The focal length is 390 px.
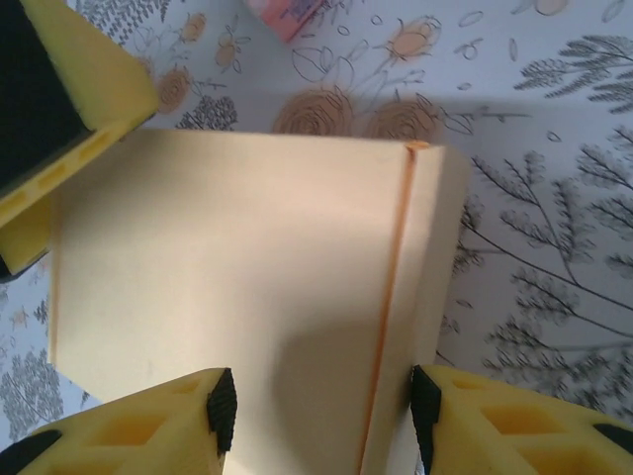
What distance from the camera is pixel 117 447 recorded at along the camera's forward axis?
5.8 centimetres

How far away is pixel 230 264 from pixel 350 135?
0.256 ft

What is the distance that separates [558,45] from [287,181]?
10.3 centimetres

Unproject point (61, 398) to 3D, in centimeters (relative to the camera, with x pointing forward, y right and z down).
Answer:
(21.8, -14.7, 9.2)

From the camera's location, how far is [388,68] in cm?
15.7

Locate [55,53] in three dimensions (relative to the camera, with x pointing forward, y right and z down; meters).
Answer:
(0.081, -0.056, -0.039)

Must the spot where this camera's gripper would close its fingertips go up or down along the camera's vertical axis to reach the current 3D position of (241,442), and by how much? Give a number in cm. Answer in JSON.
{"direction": "down", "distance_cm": 2.4}

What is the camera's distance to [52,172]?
0.084 metres

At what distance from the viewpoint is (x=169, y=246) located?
0.127 meters

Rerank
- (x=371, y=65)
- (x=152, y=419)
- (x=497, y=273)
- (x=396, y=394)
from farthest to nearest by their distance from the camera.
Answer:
(x=371, y=65) > (x=497, y=273) > (x=396, y=394) > (x=152, y=419)

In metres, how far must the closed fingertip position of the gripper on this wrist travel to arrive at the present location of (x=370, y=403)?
0.012

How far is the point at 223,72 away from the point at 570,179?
17.1 cm

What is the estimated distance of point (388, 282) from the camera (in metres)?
0.090

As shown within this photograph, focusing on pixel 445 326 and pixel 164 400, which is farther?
pixel 445 326

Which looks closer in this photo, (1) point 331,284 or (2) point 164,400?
(2) point 164,400

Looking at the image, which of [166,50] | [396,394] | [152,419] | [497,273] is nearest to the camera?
[152,419]

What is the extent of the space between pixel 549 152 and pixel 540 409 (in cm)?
8.6

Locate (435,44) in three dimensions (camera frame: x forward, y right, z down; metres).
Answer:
(0.148, 0.045, -0.075)

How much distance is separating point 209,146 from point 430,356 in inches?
3.65

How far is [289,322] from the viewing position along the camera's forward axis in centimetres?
10.4

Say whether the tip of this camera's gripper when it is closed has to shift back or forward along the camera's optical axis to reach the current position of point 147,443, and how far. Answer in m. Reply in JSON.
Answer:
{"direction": "back", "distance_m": 0.034}

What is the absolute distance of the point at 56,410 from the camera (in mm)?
219

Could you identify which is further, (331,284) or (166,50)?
(166,50)

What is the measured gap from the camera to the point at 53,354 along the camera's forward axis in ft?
0.537

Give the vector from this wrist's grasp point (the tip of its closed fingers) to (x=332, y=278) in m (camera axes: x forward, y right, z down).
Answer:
(0.004, 0.002, -0.025)

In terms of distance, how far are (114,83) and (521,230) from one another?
4.87 inches

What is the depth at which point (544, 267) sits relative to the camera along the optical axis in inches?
4.61
